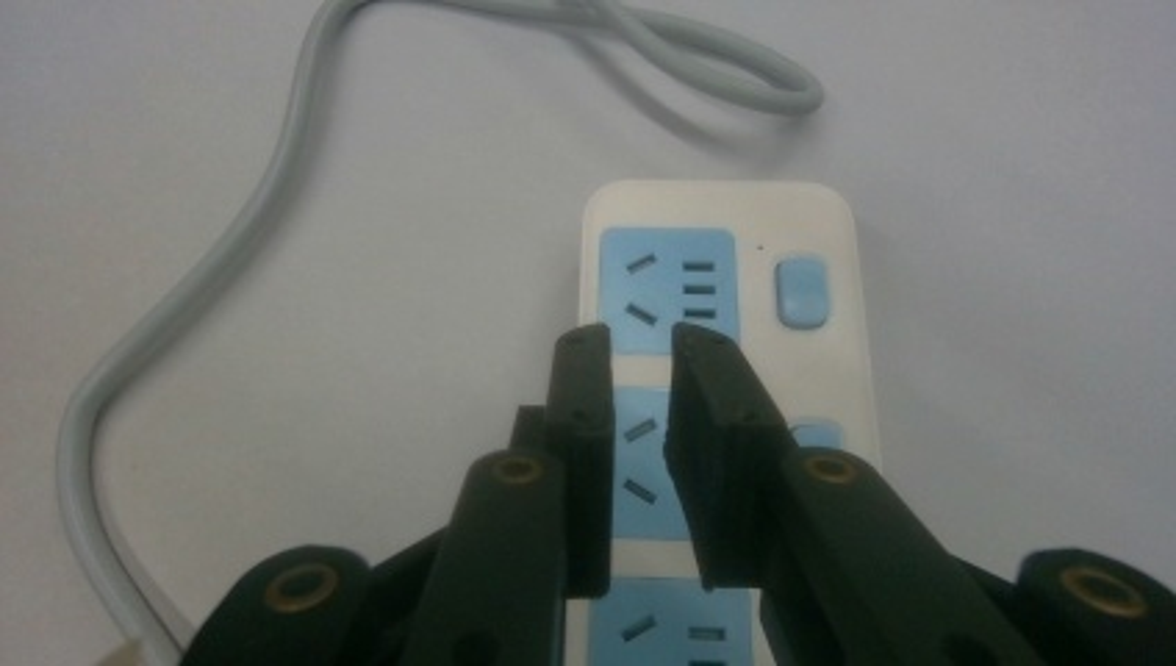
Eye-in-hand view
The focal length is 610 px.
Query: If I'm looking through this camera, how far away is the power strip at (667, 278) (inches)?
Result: 5.9 in
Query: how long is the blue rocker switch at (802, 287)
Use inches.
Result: 0.7 in
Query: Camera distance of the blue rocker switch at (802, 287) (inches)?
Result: 5.8 in
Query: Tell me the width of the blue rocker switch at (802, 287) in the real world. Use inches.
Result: 0.5 in
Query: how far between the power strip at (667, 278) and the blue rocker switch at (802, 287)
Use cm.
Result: 3.3 cm
